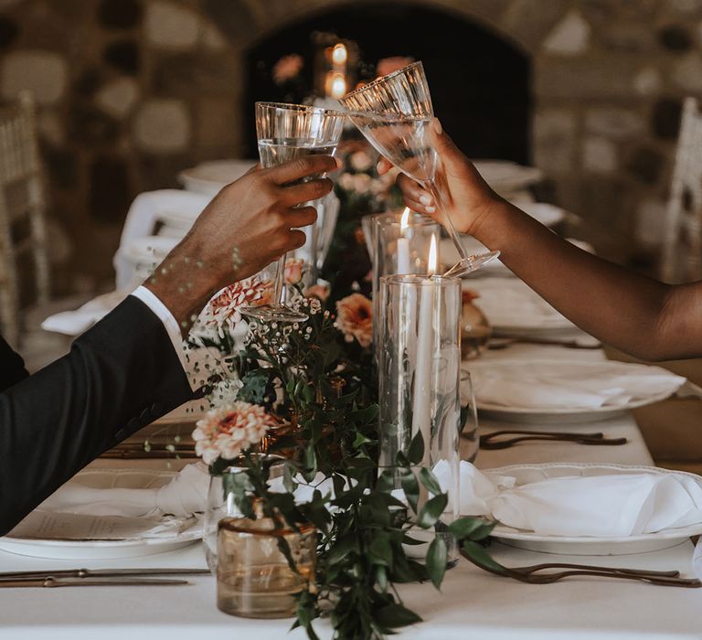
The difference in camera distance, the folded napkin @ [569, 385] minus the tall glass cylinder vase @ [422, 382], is 0.56 m.
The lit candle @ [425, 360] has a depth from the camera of 1.61 m.
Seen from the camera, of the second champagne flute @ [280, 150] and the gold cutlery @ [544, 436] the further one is the gold cutlery.
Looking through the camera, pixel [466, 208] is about 1.95 m away.
